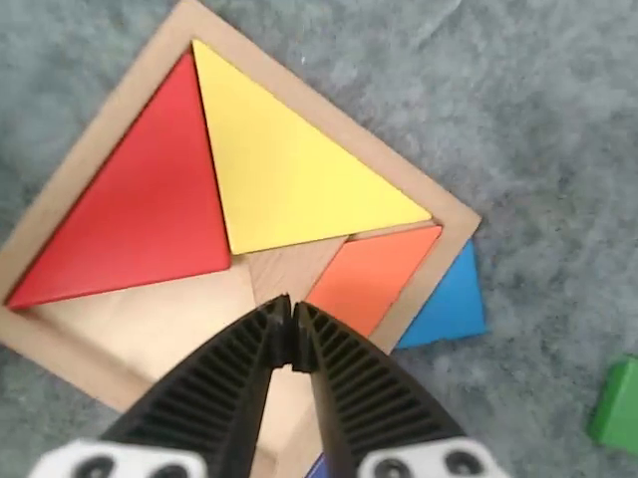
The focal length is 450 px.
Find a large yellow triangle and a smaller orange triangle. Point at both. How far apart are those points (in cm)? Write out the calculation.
Large yellow triangle: at (290, 169), depth ≈ 14.8 cm
Smaller orange triangle: at (374, 280), depth ≈ 15.2 cm
Offset across the image ≈ 4.6 cm
Depth offset = 15.2 - 14.8 = 0.4 cm
Distance = √(offset across the image² + depth offset²) = √(4.6² + 0.4²) = 4.6 cm
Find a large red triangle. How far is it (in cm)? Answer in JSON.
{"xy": [141, 220], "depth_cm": 14.2}
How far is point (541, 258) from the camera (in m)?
0.168
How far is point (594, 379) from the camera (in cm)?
17.4
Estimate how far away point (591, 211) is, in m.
0.170
